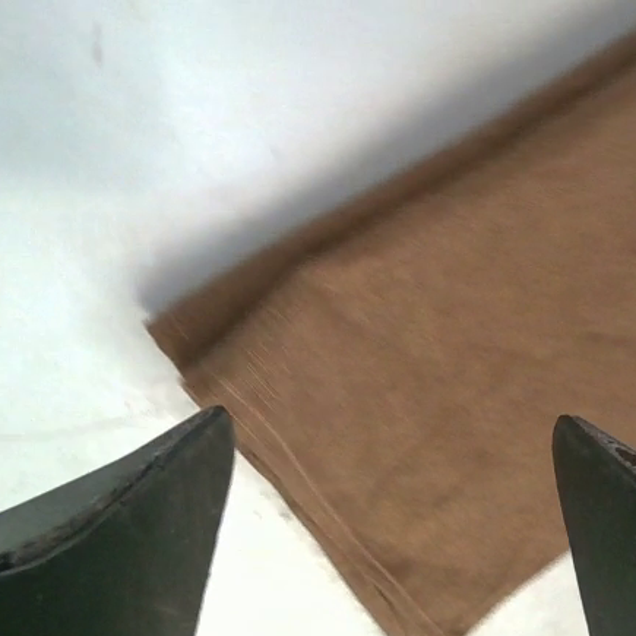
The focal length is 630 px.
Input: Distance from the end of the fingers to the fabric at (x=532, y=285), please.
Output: 4.4 in
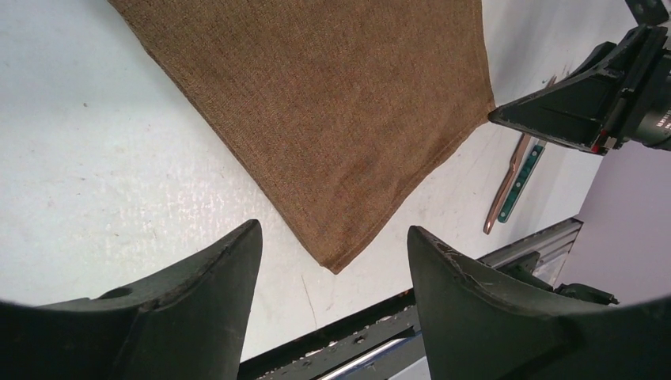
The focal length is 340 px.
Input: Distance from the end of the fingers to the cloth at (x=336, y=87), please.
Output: 4.7 in
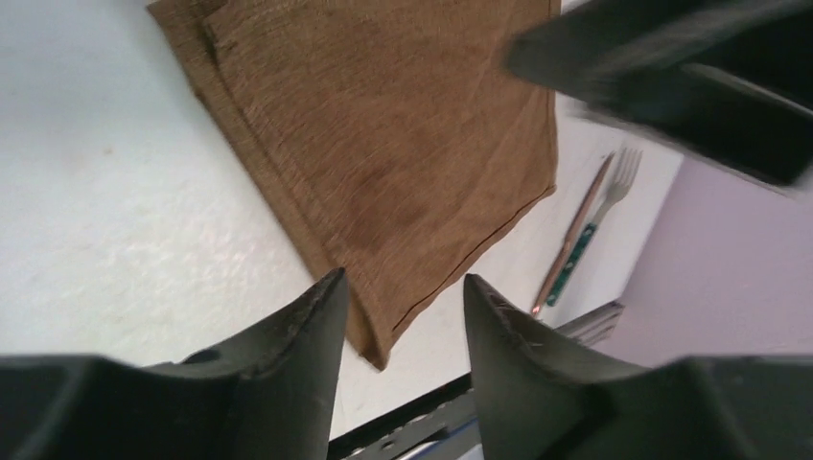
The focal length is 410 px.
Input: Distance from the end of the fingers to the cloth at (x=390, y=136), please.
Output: 4.1 in
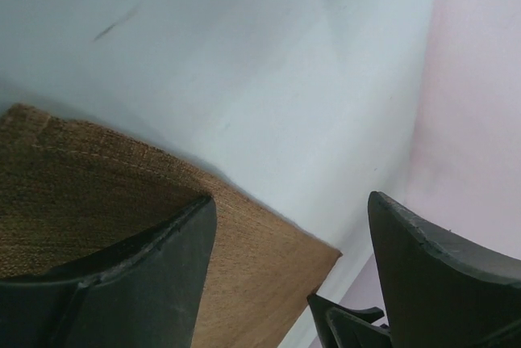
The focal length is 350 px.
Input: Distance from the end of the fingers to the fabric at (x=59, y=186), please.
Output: 3.3 in
